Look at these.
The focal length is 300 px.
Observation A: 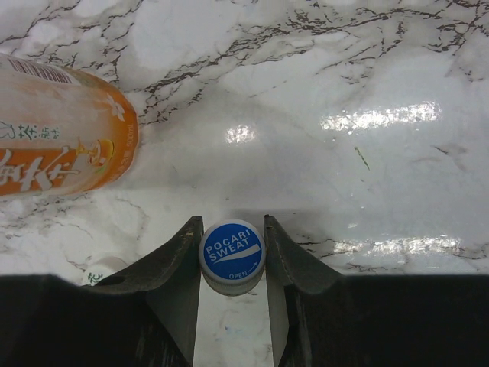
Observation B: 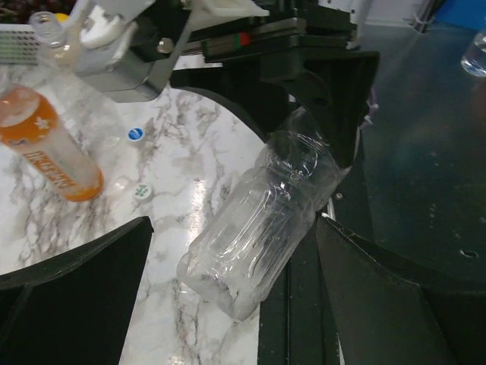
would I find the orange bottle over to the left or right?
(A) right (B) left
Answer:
B
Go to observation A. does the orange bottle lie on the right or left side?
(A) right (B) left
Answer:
B
